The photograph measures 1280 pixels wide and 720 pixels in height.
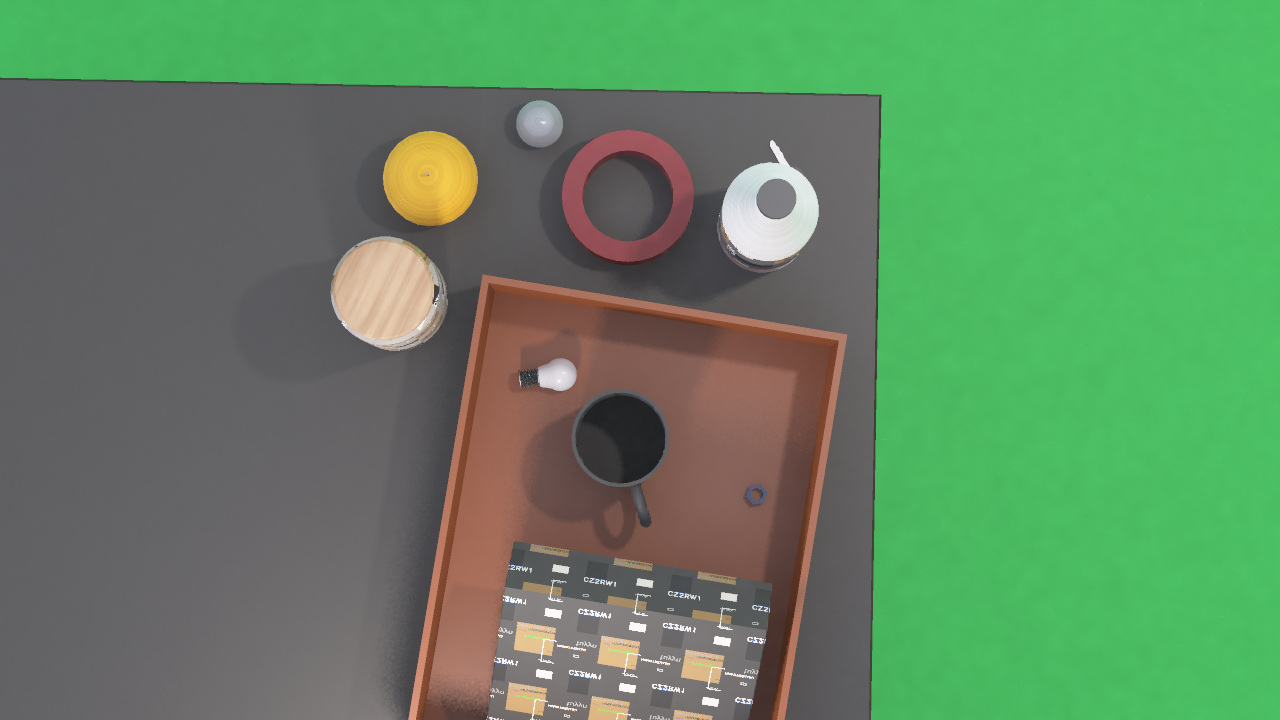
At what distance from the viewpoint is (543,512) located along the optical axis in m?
2.810

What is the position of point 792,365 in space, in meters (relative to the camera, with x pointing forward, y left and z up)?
(2.814, -0.129, -0.005)

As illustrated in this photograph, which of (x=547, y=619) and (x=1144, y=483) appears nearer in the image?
(x=547, y=619)

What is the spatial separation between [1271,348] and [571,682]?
1.065m

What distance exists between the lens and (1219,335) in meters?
3.455

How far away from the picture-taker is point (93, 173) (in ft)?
9.262

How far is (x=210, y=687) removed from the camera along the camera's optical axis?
2.808m

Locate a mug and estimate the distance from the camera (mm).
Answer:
[621,442], 2808 mm

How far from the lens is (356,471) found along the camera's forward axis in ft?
9.233

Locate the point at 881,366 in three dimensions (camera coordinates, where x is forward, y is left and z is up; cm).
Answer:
(345.4, -25.1, -0.7)

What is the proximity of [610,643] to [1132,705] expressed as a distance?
3.077ft

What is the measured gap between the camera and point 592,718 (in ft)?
8.975

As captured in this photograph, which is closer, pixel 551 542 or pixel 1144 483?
pixel 551 542

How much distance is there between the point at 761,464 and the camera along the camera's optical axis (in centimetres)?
281.1

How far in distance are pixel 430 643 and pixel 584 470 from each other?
19.0 cm

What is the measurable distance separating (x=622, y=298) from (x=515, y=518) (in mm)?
233

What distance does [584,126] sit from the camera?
282.5 centimetres
